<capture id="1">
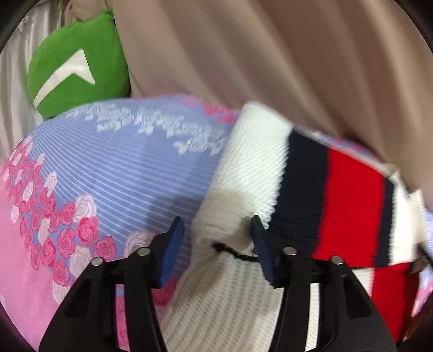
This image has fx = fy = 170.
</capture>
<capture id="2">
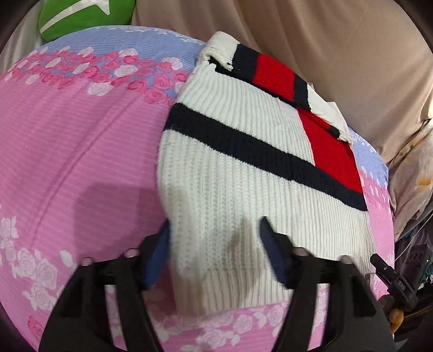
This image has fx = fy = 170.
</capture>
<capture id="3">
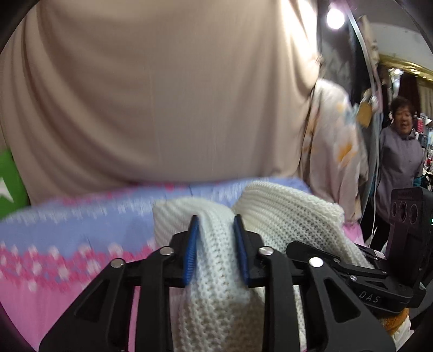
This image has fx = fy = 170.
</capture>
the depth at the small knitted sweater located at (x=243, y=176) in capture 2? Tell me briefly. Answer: Close to 165 millimeters.
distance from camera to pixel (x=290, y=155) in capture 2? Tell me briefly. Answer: Approximately 216 millimeters.
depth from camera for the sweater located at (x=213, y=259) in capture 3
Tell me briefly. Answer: Approximately 85 millimeters.
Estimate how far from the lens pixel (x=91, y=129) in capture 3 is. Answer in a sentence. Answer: I'd say 342 millimeters.
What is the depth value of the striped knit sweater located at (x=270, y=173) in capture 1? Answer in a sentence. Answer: The camera is 151 millimeters from the striped knit sweater located at (x=270, y=173) in capture 1.
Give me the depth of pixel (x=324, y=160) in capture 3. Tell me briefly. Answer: 604 millimeters, roughly.
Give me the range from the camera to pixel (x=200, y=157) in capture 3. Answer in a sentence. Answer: It's roughly 540 millimeters from the lens.
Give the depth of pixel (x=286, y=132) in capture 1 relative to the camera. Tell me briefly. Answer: Estimated at 183 millimeters.
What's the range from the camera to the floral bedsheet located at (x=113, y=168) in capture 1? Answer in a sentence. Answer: It's roughly 168 millimeters from the lens.
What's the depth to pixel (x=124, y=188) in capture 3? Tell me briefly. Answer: Around 538 millimeters.
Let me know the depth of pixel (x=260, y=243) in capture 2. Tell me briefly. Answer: 134 millimeters or so.
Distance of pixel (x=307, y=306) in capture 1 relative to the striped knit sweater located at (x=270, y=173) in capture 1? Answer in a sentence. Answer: It comes to 122 millimeters.
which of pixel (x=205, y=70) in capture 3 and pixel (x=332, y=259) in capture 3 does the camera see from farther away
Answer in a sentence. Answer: Pixel (x=205, y=70) in capture 3 is further away.
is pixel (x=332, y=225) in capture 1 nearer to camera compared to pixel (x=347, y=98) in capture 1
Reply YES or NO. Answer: YES
